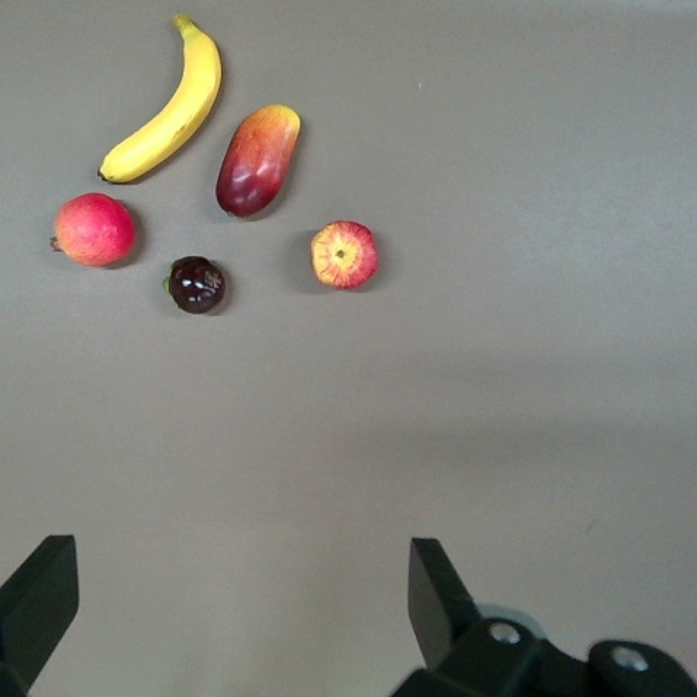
Q1. Which side should I shove the pink fruit seen at (x=93, y=227) from, left or right, so it slides out of the frame across the closer side edge? Return JSON.
A1. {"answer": "right"}

Q2. Which side of the apple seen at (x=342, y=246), left or right from the camera's view, can a gripper come in from sideways with no risk of bumping the dark fruit seen at (x=194, y=283)? Return JSON.
A2. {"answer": "right"}

Q3. For a viewer looking at a mirror reflection of this photo, which item sits on the left-hand side, the dark fruit seen at (x=194, y=283) or the apple? Return JSON.
A3. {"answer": "the apple"}

Q4. Does the banana lie within pixel columns 0 to width / 2? Return JSON.
A4. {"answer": "yes"}

